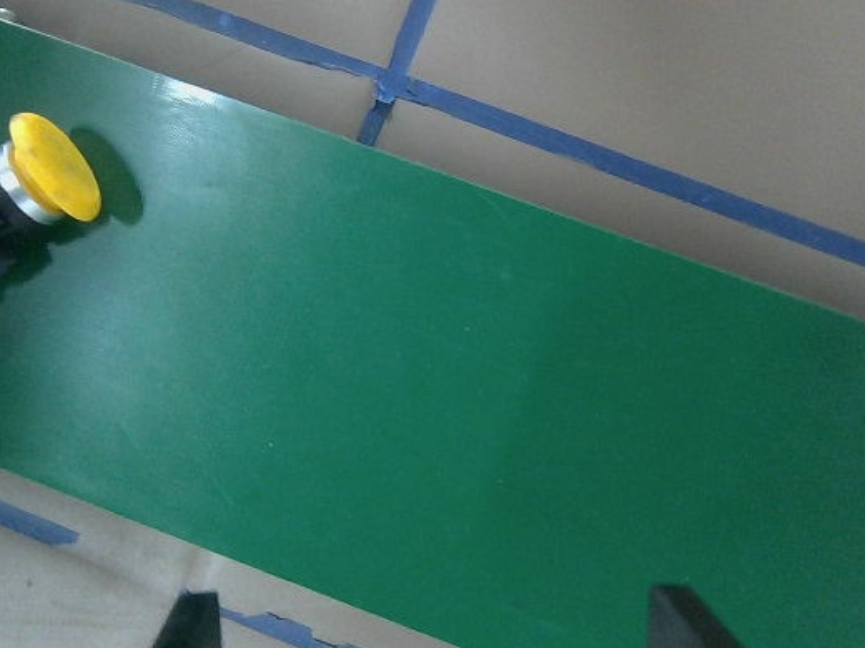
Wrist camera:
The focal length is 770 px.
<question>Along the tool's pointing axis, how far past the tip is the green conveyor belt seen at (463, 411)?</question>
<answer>10.2 cm</answer>
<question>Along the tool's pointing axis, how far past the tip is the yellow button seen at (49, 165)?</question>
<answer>10.2 cm</answer>
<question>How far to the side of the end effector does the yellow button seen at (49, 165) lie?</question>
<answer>11.8 cm to the left</answer>
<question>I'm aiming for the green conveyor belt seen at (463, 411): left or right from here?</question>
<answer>right</answer>
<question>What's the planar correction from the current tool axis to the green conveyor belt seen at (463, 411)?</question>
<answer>1.8 cm to the right, 2.3 cm up</answer>
